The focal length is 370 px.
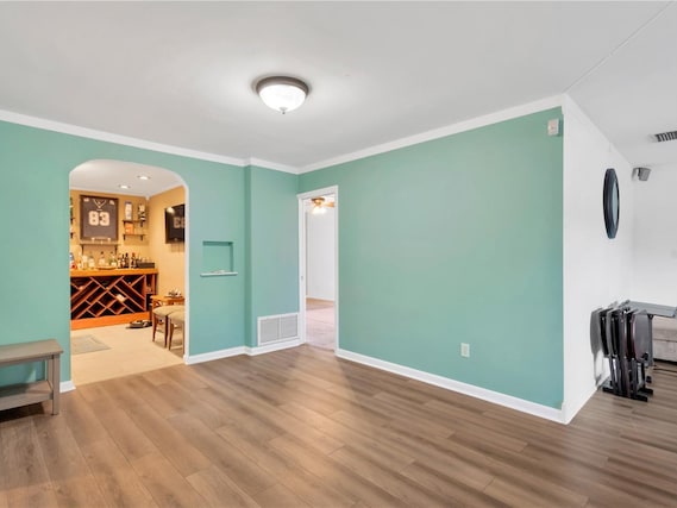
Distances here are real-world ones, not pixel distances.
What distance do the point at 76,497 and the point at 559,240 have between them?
11.4 ft

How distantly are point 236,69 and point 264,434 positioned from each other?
8.17 ft

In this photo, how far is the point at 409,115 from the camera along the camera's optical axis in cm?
326

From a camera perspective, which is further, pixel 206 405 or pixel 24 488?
pixel 206 405

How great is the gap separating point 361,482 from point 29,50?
3.15m

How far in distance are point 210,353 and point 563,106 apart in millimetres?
4277

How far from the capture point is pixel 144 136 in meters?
3.75

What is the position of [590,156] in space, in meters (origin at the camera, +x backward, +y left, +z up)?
(-3.33, -2.23, 0.86)

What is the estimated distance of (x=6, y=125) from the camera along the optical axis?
10.2ft

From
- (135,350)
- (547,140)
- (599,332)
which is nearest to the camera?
(547,140)

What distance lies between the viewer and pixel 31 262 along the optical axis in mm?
3248

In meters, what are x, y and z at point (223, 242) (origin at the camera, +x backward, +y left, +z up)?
(-4.64, 1.44, 0.15)

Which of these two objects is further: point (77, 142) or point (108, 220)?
point (108, 220)

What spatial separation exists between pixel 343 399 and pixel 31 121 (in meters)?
3.65

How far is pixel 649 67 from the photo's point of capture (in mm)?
2406

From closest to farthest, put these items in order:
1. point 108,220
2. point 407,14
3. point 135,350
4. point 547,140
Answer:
point 407,14 < point 547,140 < point 135,350 < point 108,220

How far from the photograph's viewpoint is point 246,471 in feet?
7.17

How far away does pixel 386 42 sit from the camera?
212 centimetres

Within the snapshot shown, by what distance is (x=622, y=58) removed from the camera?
231cm

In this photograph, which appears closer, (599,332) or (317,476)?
(317,476)

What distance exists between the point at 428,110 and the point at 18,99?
10.6 ft

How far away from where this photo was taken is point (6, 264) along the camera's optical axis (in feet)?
10.3

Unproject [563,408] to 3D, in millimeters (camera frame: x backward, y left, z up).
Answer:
(-2806, -1676, -1154)
